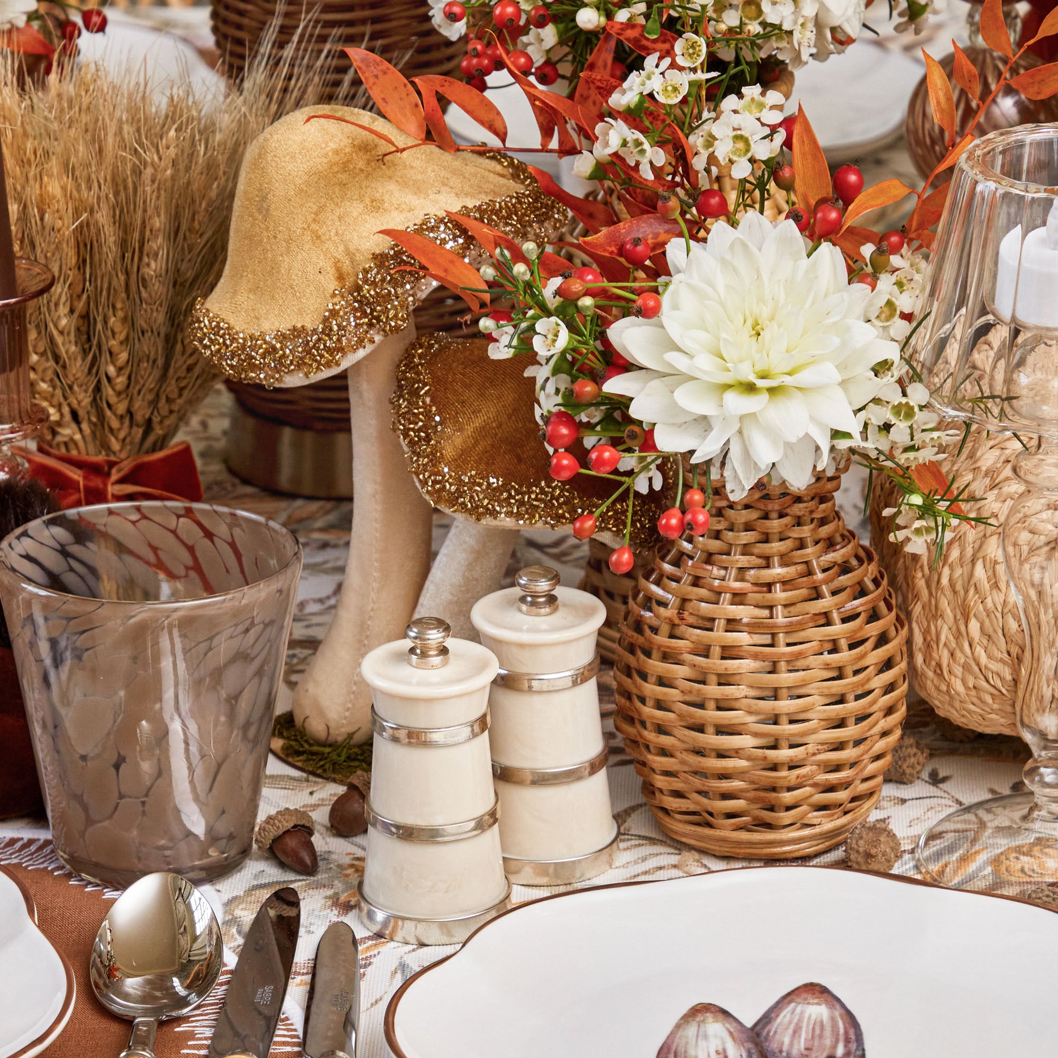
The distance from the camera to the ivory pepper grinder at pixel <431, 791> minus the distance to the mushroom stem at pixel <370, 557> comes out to -5.0 inches.
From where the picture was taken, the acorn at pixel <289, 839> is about 28.9 inches away.
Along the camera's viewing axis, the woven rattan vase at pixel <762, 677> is 27.8 inches out.
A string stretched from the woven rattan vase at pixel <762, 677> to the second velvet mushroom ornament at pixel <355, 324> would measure 7.4 inches.
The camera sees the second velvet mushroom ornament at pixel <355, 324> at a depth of 28.4 inches.
